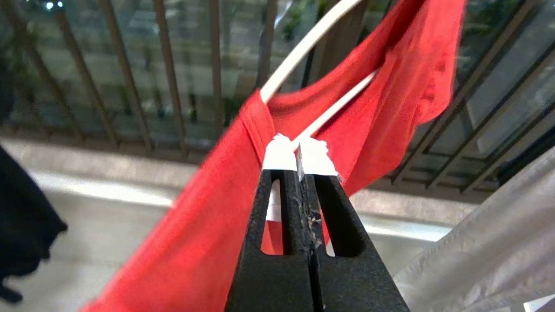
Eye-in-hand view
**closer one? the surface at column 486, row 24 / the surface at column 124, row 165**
Should be the surface at column 486, row 24.

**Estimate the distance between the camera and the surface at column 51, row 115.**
I'd say 1.2 m.

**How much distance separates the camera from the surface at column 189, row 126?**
Close to 1.2 m.

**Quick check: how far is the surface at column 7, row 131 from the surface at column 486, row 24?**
1.6 m

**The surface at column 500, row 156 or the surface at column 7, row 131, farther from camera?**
The surface at column 7, row 131 is more distant.

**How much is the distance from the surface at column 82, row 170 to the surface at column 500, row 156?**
They're about 1.4 m apart.

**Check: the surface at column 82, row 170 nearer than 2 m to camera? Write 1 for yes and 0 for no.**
1

